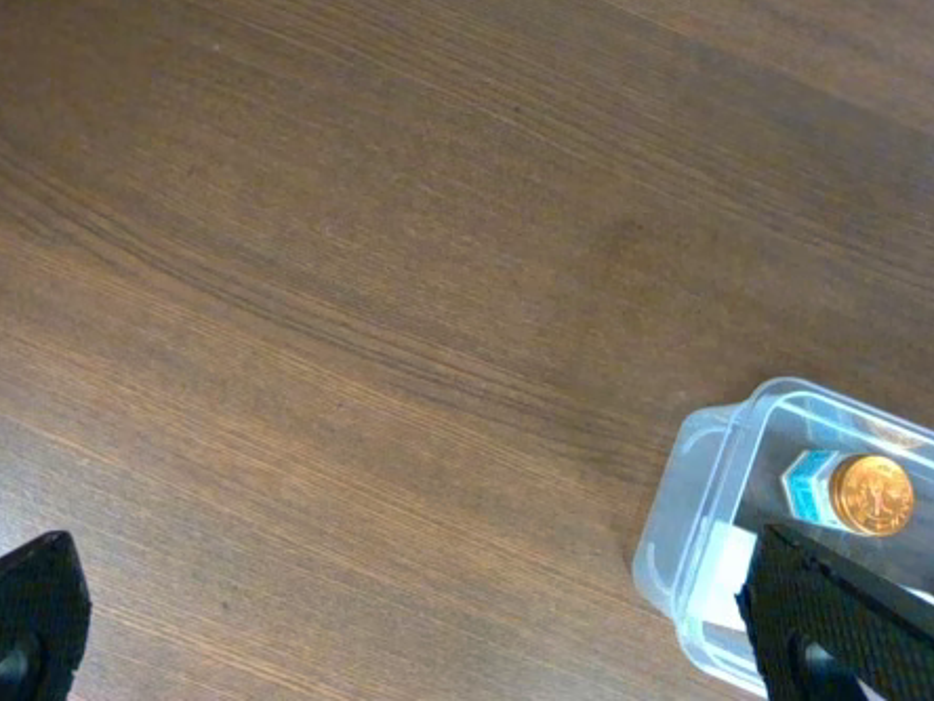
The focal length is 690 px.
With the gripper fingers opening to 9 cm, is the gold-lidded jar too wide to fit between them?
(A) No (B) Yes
A
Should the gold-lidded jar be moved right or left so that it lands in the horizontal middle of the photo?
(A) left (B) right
A
